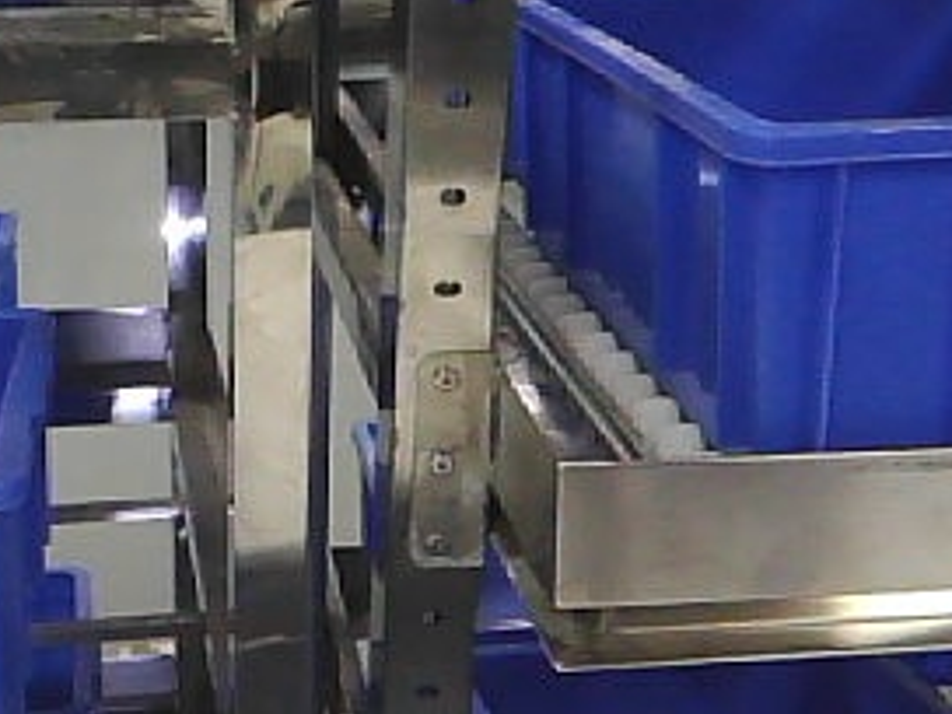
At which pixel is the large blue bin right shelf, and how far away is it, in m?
(908, 201), 0.745 m
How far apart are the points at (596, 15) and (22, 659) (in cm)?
57.0
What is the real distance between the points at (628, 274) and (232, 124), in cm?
28.8
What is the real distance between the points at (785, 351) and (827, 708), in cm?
77.3
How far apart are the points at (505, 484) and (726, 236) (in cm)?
19.7
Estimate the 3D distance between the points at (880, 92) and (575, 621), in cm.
55.2
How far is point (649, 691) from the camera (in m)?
1.375
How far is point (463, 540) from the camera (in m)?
0.908
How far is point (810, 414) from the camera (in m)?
0.766
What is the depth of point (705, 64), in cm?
116.1
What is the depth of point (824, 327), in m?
0.757
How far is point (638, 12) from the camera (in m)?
1.151
